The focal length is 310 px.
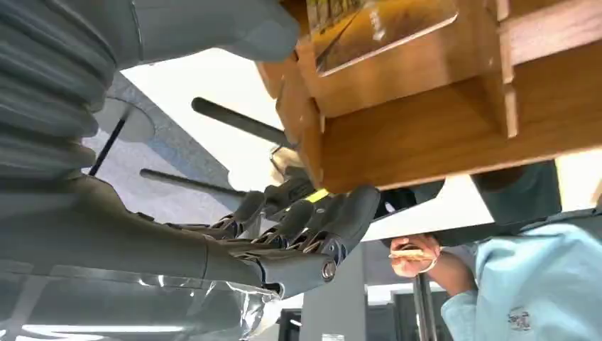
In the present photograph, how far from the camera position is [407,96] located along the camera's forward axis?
0.222 metres

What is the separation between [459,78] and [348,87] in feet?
0.248

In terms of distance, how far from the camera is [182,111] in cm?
32.0

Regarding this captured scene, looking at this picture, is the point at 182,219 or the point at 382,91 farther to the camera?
the point at 182,219

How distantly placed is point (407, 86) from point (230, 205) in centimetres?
191.9

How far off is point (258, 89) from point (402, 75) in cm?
13.9

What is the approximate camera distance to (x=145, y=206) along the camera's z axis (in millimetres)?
2068

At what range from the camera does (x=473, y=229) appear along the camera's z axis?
548 mm

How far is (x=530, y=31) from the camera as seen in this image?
0.186 meters

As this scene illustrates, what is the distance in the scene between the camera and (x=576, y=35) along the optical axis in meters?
0.185

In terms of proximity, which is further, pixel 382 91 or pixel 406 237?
pixel 406 237

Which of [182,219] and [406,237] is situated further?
[182,219]

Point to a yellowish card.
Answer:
[377,29]

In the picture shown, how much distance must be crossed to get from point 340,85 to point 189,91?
15.7 cm

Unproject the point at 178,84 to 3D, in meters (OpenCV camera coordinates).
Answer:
(-0.117, -0.084, 0.290)

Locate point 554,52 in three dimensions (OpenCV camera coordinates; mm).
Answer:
(160, -77, 193)

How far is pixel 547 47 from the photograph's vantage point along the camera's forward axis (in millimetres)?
191

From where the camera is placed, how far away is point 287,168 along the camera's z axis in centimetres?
34.6
